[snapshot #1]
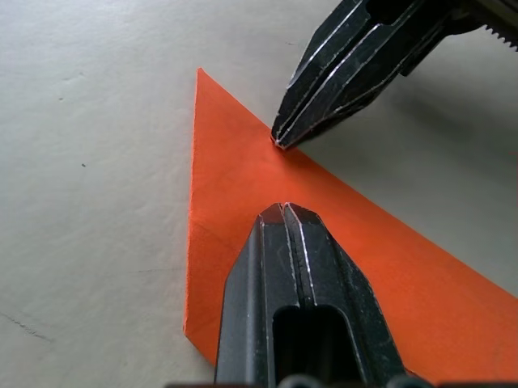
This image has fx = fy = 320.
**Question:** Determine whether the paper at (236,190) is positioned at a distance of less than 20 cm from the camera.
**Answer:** Yes

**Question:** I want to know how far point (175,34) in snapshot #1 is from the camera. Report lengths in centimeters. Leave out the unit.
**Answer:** 15.2

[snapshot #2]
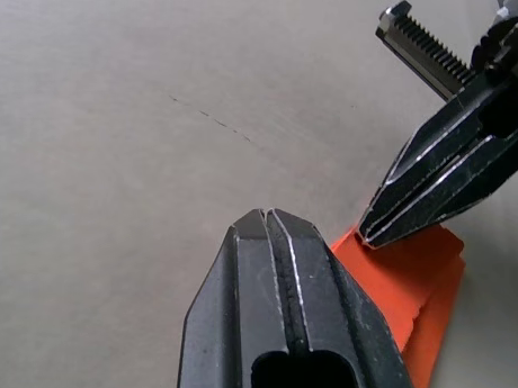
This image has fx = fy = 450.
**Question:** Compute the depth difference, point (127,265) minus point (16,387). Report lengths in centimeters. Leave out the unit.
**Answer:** 2.6

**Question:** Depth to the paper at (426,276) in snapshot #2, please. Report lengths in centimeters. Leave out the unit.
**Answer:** 15.1

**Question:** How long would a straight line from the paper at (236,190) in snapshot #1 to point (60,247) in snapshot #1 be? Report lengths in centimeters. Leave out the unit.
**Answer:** 5.5

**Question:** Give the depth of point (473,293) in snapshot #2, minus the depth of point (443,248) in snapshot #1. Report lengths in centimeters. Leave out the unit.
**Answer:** 6.0

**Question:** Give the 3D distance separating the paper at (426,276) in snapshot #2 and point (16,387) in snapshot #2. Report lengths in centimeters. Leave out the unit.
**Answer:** 12.4

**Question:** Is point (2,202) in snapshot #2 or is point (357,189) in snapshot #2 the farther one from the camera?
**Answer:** point (357,189) in snapshot #2

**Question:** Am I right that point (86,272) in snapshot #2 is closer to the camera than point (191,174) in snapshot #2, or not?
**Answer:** Yes

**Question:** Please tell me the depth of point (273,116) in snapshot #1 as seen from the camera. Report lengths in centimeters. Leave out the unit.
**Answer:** 12.8

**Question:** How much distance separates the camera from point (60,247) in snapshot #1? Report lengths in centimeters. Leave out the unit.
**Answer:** 9.3

